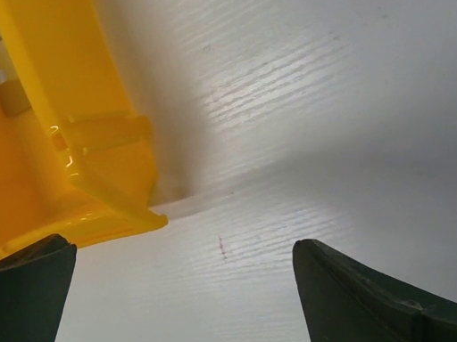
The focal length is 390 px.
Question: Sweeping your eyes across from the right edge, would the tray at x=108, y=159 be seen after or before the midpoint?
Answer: after

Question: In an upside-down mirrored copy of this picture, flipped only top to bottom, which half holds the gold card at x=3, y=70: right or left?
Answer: left

